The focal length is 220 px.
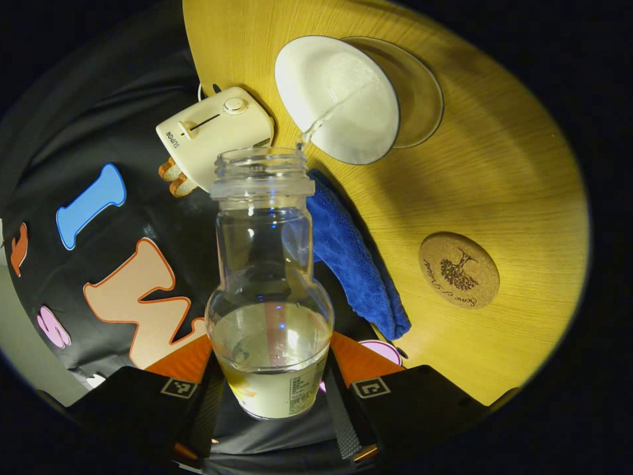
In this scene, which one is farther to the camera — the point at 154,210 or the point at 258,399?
the point at 154,210

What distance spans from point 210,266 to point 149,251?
0.521 feet

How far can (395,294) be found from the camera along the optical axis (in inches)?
11.77

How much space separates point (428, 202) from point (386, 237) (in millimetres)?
91

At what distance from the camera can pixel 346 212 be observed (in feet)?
0.82

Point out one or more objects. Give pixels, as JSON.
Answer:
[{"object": "round cork coaster", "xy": [458, 269]}, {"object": "blue cloth", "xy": [348, 258]}, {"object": "yellow wooden table", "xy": [513, 191]}, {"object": "white ceramic teacup", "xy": [338, 99]}, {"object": "clear plastic water bottle", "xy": [270, 277]}]

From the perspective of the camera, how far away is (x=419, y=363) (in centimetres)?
40.6

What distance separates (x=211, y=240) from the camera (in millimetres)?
448

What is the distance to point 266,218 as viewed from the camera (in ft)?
0.25

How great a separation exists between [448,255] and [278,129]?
11.58 inches

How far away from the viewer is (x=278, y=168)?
0.07 m

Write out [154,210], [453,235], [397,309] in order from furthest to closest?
[154,210] > [397,309] > [453,235]

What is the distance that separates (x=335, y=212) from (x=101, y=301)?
0.64 metres

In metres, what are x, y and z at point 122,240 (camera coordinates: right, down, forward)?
(-0.464, 0.006, 0.352)

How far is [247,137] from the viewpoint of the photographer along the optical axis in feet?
0.84

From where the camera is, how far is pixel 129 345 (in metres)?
0.32

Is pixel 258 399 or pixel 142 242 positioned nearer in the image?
pixel 258 399

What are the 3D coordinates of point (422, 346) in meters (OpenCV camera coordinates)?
(0.228, 0.240, 0.337)
